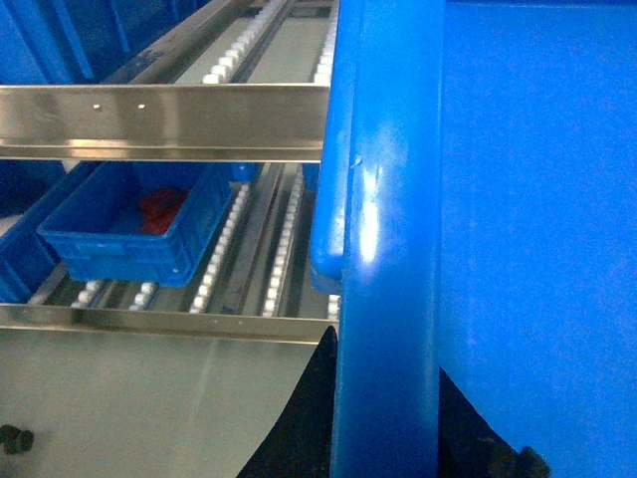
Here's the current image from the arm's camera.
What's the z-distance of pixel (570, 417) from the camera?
Somewhere near 20 centimeters.
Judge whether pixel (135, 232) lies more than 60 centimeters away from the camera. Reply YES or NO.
YES
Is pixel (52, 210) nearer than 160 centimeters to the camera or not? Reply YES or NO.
YES
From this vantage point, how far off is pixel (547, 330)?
About 21 centimeters.
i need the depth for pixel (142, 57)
It's 54 centimeters away.
